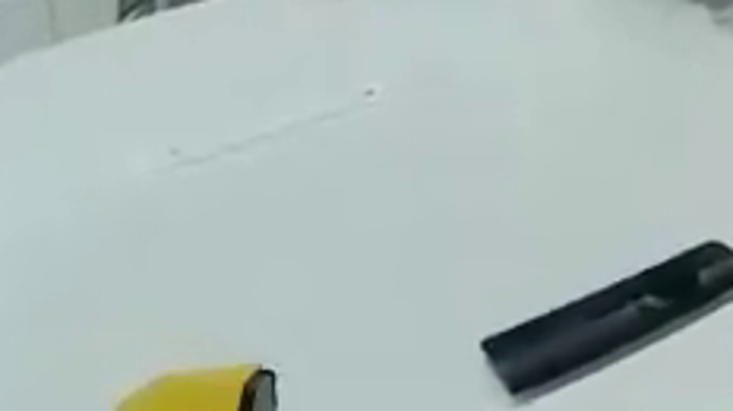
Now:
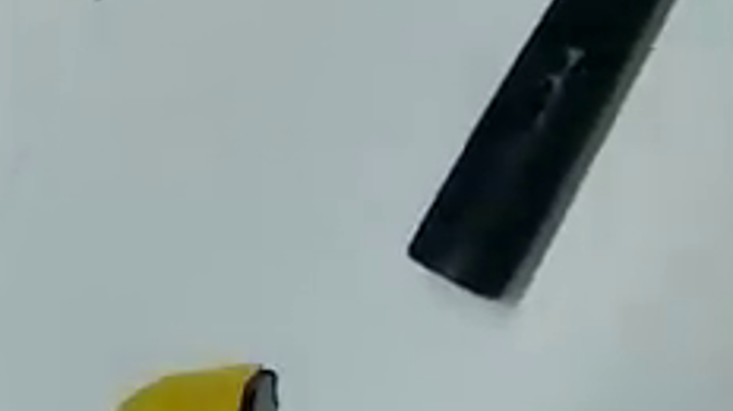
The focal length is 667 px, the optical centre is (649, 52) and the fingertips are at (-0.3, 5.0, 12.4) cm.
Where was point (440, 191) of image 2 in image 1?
[523, 324]
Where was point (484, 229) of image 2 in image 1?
[532, 358]
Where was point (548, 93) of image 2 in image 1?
[619, 310]
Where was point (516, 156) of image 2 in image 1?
[577, 331]
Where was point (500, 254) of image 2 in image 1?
[533, 375]
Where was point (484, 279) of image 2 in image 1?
[515, 383]
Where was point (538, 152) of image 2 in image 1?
[593, 336]
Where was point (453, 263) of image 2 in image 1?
[502, 365]
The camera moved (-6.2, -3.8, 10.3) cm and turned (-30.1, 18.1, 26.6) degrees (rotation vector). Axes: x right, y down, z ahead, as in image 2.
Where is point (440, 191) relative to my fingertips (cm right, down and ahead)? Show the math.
Same point in image 1: (523, 324)
Lens distortion: too large to triangulate
Estimated depth ≈ 22.2 cm
Right of the camera ≈ -7.3 cm
Down from the camera ≈ 4.9 cm
From the fingertips = (right, down, depth) - fingertips = (-7.3, 4.9, 22.2) - (-0.3, 5.0, 12.4) = (-7.0, -0.1, 9.8) cm
If I closed now, would that point be between the fingertips? no
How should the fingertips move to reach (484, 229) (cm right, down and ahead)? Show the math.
Same point in image 1: (532, 358)
Lens distortion: too large to triangulate
Estimated depth ≈ 20.9 cm
Right of the camera ≈ -5.4 cm
Down from the camera ≈ 5.8 cm
From the fingertips = (right, down, depth) - fingertips = (-5.4, 5.8, 20.9) - (-0.3, 5.0, 12.4) = (-5.1, 0.8, 8.5) cm
If I closed now, would that point be between the fingertips? no
